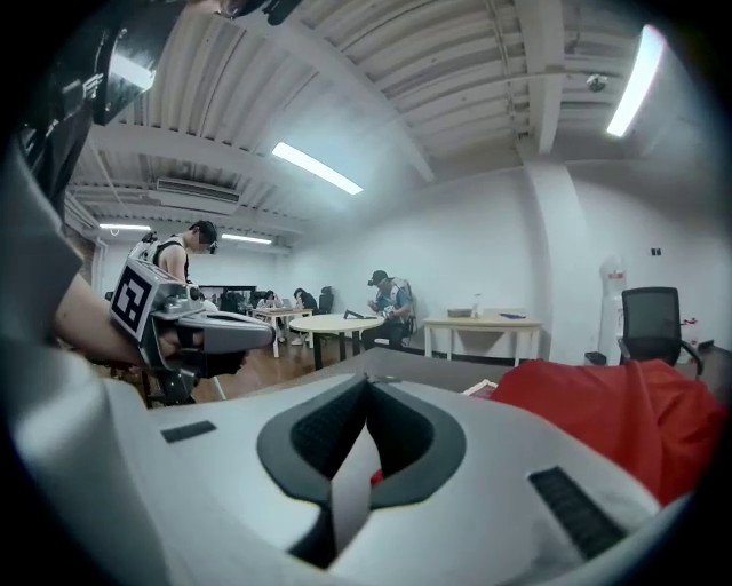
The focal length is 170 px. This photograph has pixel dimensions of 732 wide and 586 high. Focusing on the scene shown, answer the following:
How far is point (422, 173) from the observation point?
2.164 m

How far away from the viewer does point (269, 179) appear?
2134 millimetres

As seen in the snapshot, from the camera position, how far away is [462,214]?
85.29 inches

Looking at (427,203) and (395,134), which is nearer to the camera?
(395,134)

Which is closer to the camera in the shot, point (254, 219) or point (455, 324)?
point (455, 324)

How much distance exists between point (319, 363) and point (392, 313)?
99.1 centimetres

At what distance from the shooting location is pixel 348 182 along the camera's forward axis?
196.1 cm

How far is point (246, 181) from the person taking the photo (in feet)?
7.563

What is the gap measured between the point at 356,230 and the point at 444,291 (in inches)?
79.65

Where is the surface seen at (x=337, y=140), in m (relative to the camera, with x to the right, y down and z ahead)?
(-0.349, -1.874, 1.787)

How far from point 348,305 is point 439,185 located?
8.927 ft

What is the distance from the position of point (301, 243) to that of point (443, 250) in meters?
3.694

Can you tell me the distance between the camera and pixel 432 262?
2.482m

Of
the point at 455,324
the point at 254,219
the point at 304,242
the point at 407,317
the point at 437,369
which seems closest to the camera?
the point at 437,369

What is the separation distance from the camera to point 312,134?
5.401 ft

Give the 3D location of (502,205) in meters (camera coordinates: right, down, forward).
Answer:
(1.840, -1.105, 1.827)

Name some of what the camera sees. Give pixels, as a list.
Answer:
- red tablecloth (623, 405)

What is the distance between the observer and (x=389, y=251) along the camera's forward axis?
2913mm
